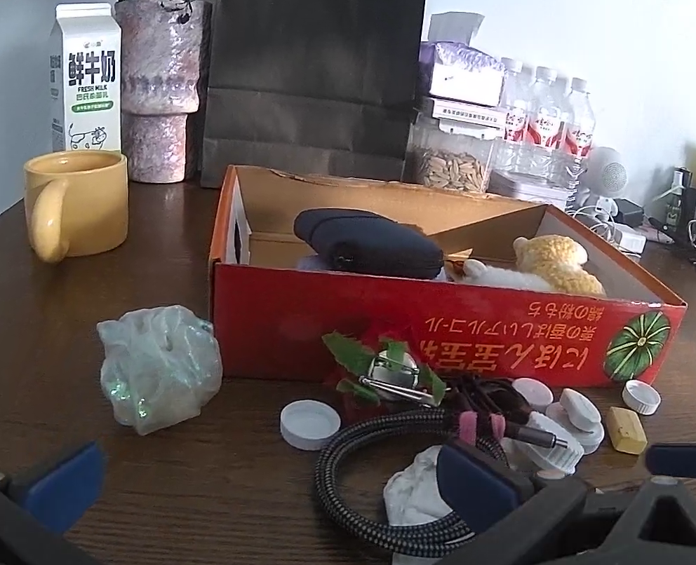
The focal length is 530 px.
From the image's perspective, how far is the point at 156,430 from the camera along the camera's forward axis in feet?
0.791

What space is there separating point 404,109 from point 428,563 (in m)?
0.552

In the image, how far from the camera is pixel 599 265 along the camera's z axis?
43.0 centimetres

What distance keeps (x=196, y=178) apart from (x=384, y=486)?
0.541 metres

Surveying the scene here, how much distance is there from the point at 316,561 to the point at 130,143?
0.584 meters

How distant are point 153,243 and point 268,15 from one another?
12.78 inches

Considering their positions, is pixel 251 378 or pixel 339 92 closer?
pixel 251 378

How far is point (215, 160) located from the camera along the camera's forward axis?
0.630m

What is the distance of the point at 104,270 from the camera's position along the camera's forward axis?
1.287 ft

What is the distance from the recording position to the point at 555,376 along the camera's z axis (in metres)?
0.328

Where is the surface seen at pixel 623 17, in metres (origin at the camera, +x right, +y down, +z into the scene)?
(0.473, -0.441, 0.706)

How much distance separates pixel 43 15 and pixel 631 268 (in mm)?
805

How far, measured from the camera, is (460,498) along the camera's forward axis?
12.3 centimetres

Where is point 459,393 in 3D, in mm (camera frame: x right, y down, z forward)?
(62, 60, 278)

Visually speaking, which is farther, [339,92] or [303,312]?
[339,92]

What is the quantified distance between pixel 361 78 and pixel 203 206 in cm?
24.9

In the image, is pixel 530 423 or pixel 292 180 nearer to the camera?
pixel 530 423

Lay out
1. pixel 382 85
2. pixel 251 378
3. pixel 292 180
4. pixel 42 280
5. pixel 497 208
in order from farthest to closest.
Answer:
pixel 382 85 > pixel 497 208 > pixel 292 180 > pixel 42 280 > pixel 251 378

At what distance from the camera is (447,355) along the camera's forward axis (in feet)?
0.995

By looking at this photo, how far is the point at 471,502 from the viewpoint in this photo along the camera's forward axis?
11.7cm

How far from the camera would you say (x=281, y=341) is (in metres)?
0.282

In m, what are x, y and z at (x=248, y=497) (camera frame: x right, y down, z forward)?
(-0.042, 0.095, 0.214)

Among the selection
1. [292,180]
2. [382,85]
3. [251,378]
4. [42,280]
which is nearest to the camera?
[251,378]
